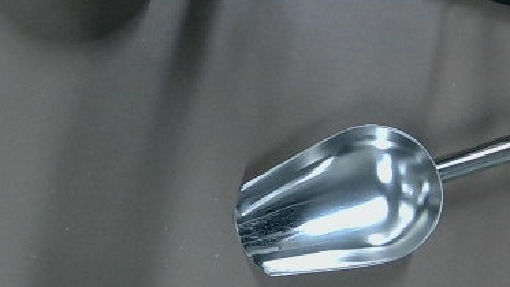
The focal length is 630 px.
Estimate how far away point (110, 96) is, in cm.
48.6
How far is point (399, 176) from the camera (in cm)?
45.4
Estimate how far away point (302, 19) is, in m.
0.49
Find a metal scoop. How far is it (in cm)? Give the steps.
Pixel: (353, 202)
Opposite edges: (397, 130), (414, 249)
Apparent size = √((414 - 397)² + (249 - 130)²) = 120 px
Actual size ≈ 8.4 cm
Distance = focal length · actual size / apparent size = 630 · 8.4 / 120 = 44.1 cm
